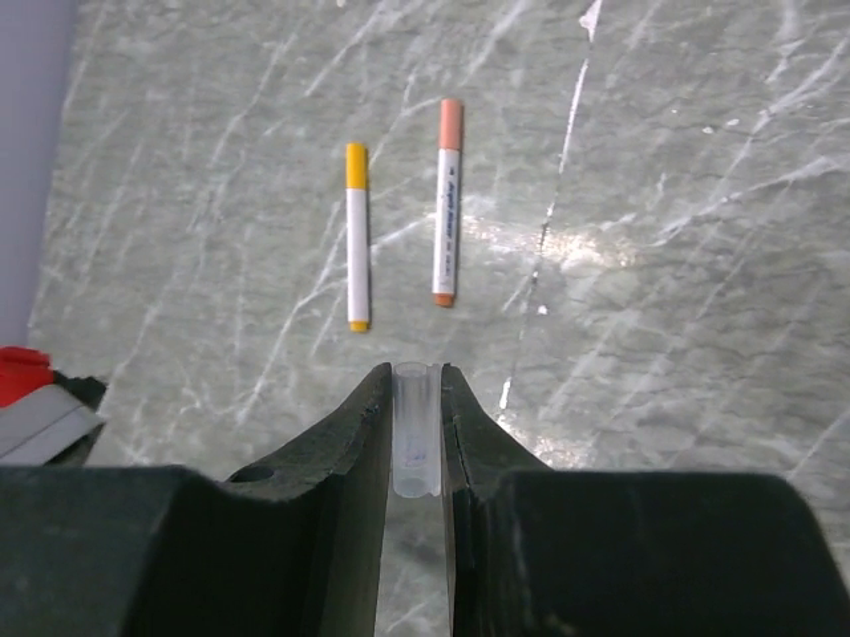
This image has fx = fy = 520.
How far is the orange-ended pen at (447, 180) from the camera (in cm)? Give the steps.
Physical size ≈ 12.2 cm
Edges: (443, 305), (451, 100)
Size in pixels = sqrt((451 - 443)^2 + (305 - 100)^2) = 205 px
Distance from the camera = focal length * physical size / size in pixels = 520 * 12.2 / 205 = 30.9 cm
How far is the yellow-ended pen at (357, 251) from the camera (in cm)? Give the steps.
Physical size ≈ 12.3 cm
Edges: (355, 142), (359, 331)
Size in pixels = sqrt((359 - 355)^2 + (331 - 142)^2) = 189 px
Distance from the camera = focal length * physical size / size in pixels = 520 * 12.3 / 189 = 33.8 cm
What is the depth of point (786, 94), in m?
0.24
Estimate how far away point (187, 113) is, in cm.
42.6
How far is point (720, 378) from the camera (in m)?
0.25
